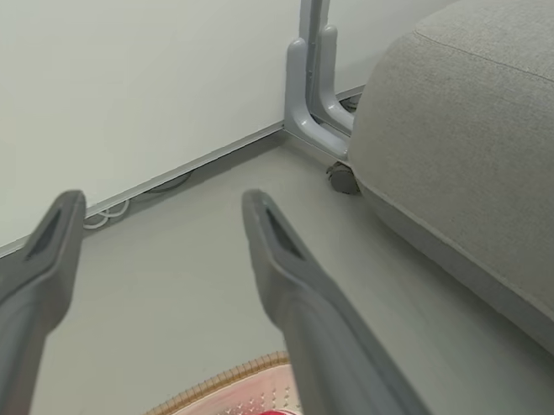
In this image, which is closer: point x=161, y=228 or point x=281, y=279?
point x=281, y=279
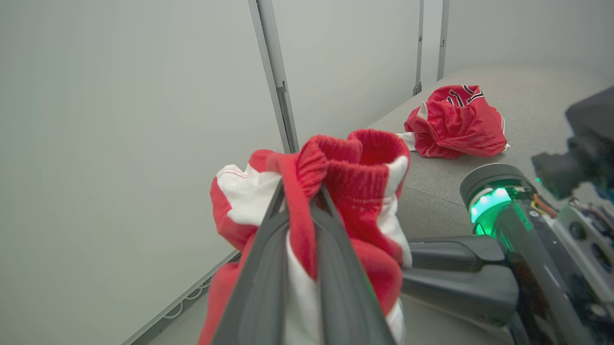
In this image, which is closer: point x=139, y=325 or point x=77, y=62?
point x=77, y=62
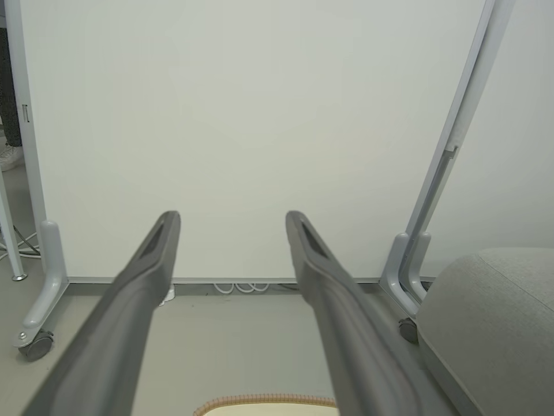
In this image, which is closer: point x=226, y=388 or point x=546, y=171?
point x=226, y=388
